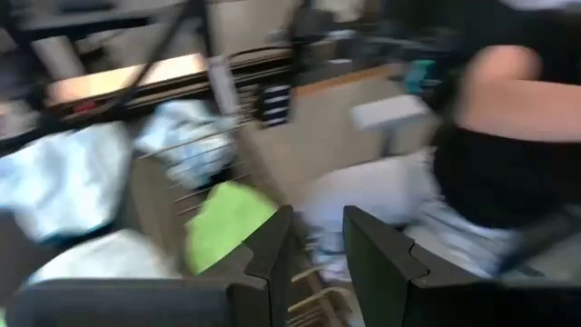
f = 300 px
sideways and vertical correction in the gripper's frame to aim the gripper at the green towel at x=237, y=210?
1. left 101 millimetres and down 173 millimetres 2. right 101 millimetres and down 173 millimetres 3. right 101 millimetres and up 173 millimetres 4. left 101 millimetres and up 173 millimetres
1.
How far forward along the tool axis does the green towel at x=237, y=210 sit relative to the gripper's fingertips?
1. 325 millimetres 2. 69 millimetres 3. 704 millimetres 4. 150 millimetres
1.
